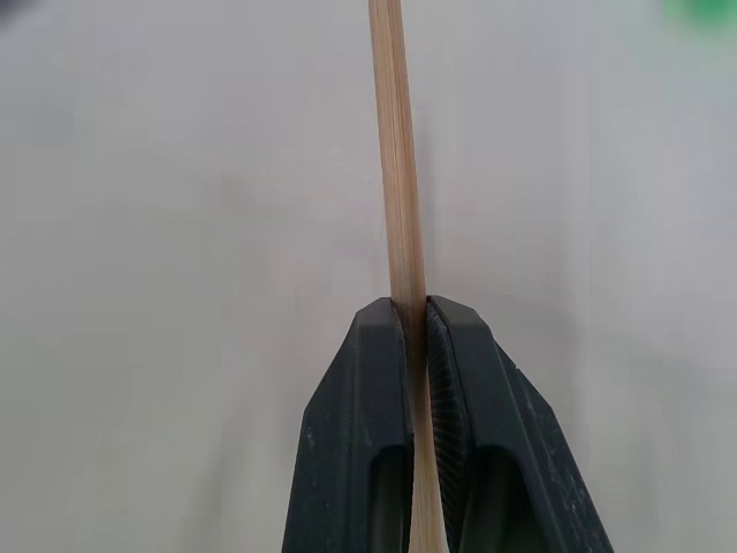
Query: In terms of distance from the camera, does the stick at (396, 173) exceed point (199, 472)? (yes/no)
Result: No.
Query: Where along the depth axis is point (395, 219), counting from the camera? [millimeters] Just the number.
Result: 100
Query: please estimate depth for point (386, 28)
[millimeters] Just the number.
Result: 105
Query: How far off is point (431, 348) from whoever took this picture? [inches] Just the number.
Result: 3.3
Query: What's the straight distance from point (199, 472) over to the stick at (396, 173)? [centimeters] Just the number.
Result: 11.3
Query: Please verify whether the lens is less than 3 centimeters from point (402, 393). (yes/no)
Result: No.
